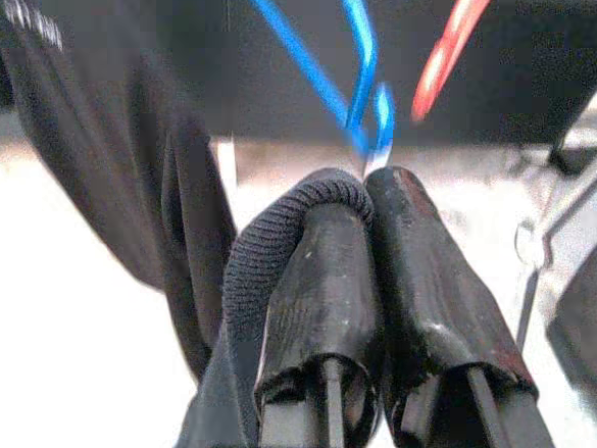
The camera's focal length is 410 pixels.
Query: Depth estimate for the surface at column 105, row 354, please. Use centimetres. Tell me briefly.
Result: Close to 81.5 centimetres.
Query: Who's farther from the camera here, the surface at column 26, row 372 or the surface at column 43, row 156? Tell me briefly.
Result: The surface at column 26, row 372, by depth.
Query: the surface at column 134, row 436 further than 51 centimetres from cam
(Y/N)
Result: Y
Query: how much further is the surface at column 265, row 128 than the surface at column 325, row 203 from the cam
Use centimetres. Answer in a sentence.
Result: The surface at column 265, row 128 is 76.6 centimetres farther back.
